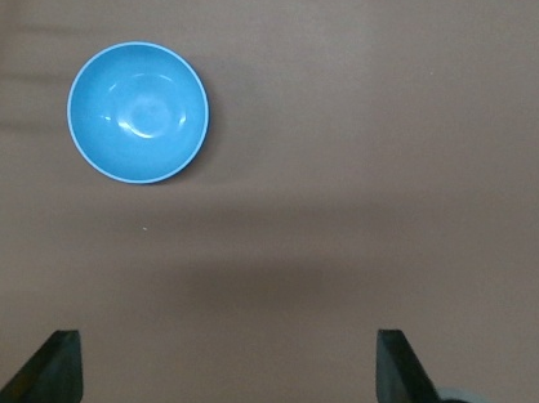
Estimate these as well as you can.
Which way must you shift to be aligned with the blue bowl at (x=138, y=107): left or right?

Left

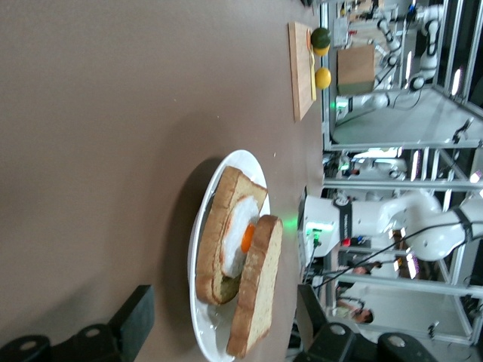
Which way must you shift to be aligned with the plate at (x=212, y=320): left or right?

Left

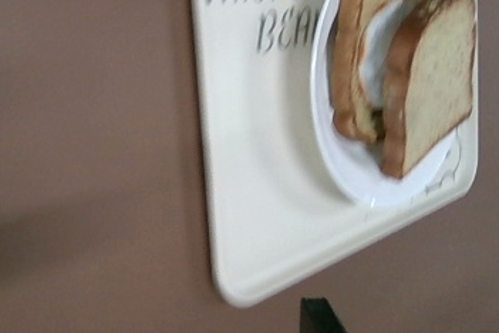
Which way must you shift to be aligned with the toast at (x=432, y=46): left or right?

Right

